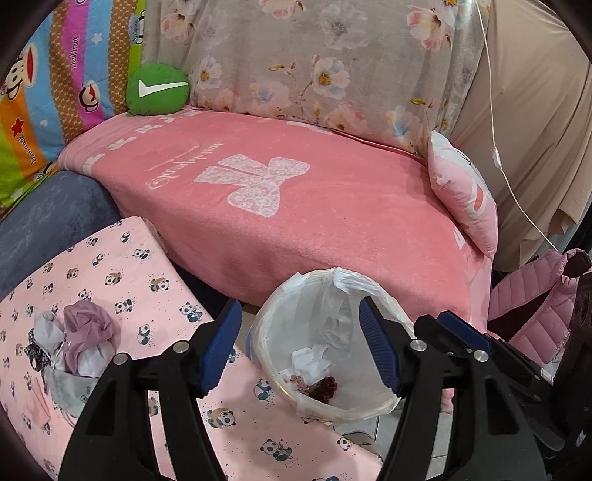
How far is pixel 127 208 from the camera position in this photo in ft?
1.596

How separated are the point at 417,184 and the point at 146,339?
2.615 ft

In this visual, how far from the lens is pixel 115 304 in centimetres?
26.5

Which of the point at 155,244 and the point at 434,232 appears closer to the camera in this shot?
the point at 155,244

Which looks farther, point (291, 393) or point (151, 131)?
point (151, 131)

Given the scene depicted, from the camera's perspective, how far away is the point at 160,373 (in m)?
0.061

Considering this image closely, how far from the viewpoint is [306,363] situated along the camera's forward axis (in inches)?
17.30

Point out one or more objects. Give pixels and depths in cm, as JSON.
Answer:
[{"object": "panda-print table", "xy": [122, 281], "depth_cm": 29.6}, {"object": "beige spotted scrunchie", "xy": [296, 381], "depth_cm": 40.1}, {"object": "white-lined trash bin", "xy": [326, 355], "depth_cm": 49.3}, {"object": "dark red scrunchie", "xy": [326, 389], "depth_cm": 41.0}, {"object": "pink-covered bed", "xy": [296, 222], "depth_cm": 42.4}]

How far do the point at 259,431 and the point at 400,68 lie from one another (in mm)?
1031

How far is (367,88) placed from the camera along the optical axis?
686mm

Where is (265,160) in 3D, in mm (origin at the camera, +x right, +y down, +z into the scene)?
(-96, -222, 579)

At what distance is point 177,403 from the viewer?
51 mm

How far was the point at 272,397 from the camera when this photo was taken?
23.6 centimetres

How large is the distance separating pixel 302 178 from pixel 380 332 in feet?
1.620

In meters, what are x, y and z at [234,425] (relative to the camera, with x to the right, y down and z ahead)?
(-0.081, 0.219, 0.199)

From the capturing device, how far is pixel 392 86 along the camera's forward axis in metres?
0.653

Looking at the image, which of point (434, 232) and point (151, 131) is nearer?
point (434, 232)

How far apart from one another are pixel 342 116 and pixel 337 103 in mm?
62
